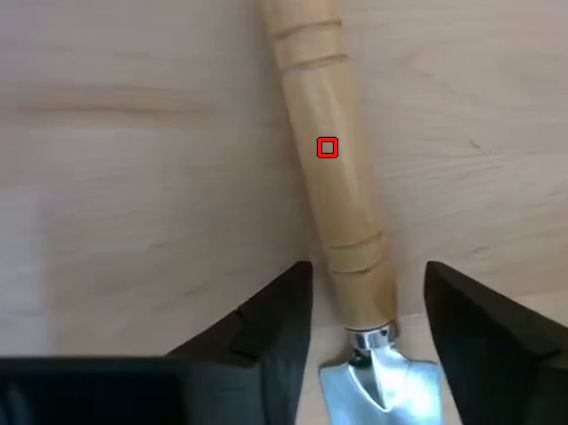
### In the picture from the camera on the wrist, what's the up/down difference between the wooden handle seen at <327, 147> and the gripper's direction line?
3.8 cm up

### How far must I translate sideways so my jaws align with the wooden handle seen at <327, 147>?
1.1 cm left

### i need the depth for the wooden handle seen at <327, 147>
around 9.0 cm

